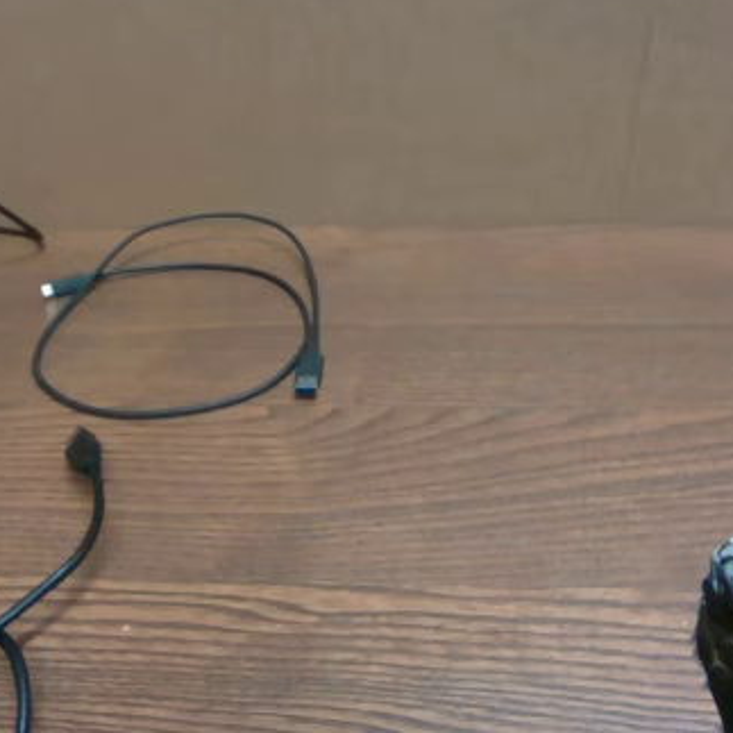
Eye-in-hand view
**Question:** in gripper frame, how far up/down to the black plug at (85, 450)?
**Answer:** 6 inches down.

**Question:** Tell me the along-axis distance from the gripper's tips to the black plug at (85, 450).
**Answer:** 9 inches.

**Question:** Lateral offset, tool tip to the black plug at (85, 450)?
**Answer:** 5 inches to the left.

